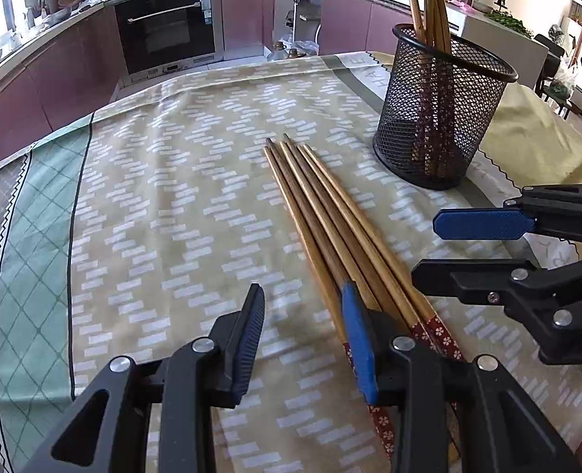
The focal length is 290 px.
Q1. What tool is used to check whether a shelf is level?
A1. A spirit level.

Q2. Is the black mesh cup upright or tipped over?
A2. Upright.

Q3. what is distance between the point at (84, 256) and the tablecloth near (162, 196)
Answer in a sentence.
A3. The distance is about 6.7 centimetres.

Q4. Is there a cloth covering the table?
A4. Yes, there is.

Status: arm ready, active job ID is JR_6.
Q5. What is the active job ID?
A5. The active job ID is JR_6.

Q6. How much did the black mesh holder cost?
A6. Can't tell from the photo.

